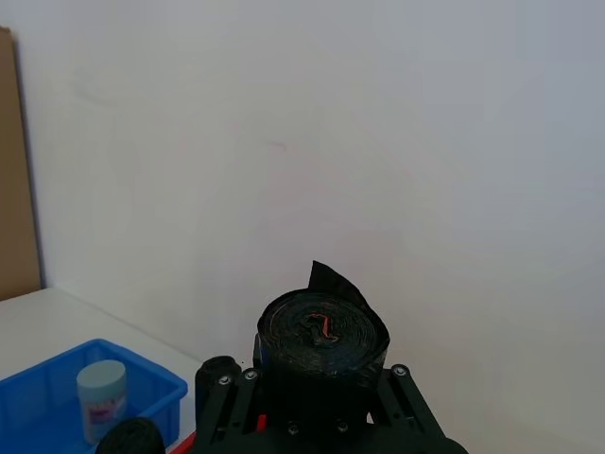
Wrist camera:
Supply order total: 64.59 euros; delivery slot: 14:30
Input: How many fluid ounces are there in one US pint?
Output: There are 16 US fluid ounces in one US pint.
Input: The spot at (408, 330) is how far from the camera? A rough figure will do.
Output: approximately 39 cm
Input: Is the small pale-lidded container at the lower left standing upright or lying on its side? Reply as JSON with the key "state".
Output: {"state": "upright"}
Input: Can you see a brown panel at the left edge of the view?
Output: Yes, there is.
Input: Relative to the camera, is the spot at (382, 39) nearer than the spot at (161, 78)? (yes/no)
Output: yes
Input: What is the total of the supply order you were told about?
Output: The supply order total is 64.59 euros.
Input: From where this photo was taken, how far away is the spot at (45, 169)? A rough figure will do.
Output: approximately 71 cm
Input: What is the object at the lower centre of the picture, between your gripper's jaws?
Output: A roll of black plastic bags
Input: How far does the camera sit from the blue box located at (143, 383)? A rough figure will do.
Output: approximately 46 cm
